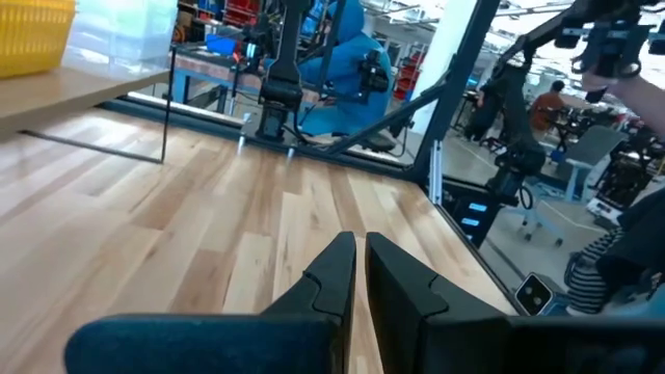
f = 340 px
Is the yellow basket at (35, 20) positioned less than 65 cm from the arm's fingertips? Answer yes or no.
Yes.

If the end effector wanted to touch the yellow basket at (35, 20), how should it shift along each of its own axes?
Left by 25.6 cm, up by 9.3 cm, forward by 20.7 cm.

